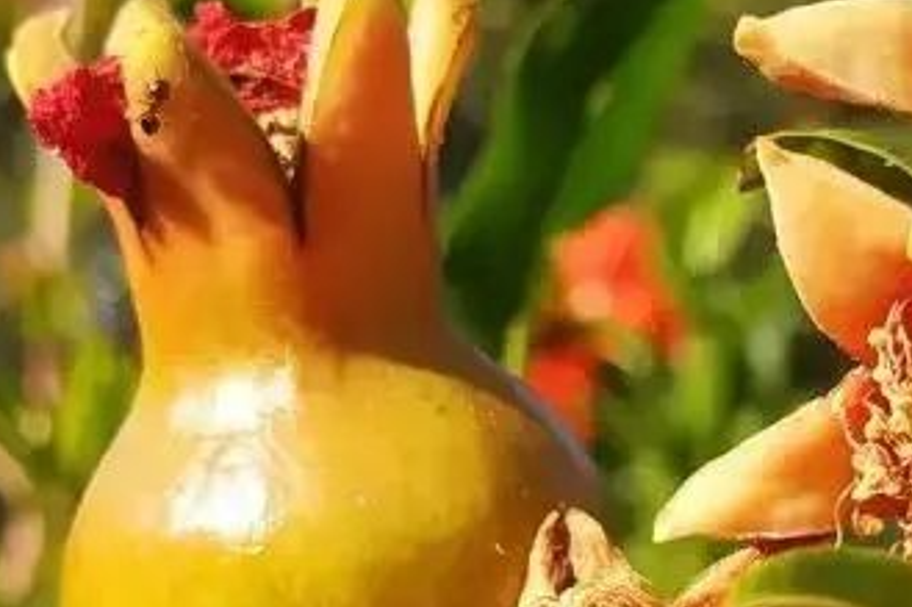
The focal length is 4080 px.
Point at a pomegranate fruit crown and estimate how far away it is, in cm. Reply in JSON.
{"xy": [239, 178], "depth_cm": 30.3}
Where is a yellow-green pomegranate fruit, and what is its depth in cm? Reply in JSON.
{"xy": [292, 392], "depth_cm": 29.8}
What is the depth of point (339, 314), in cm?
30.2
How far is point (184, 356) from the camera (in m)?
0.305
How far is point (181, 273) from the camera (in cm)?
30.3
